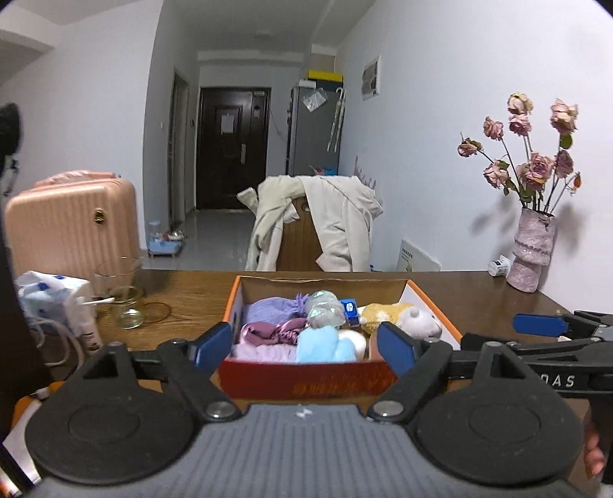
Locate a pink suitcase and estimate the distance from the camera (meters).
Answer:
(73,222), 0.401 meters

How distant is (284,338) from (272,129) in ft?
14.843

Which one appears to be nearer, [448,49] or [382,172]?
[448,49]

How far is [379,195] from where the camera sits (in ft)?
6.593

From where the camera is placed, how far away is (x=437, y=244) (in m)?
1.311

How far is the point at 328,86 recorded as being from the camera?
2.723 meters

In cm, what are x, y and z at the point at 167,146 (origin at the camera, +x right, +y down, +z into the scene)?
(-164.3, -131.1, 295.9)

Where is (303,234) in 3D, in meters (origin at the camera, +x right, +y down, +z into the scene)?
(-0.009, -0.092, 1.207)

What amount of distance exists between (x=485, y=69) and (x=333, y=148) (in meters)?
2.249

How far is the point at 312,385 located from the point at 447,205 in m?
1.178

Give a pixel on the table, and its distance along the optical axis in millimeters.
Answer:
[192,299], 544 millimeters

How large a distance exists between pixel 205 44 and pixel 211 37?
0.313 m

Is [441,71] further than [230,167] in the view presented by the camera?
No

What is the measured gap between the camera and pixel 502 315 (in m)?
0.547

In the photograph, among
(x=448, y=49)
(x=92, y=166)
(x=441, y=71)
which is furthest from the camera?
(x=92, y=166)

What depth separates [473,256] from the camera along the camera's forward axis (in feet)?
3.413

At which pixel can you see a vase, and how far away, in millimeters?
(535, 249), 619 millimeters

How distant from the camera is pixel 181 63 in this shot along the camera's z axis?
278.4 centimetres

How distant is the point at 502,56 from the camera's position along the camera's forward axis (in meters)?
0.695

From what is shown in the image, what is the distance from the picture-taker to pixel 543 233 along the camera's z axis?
0.591 meters
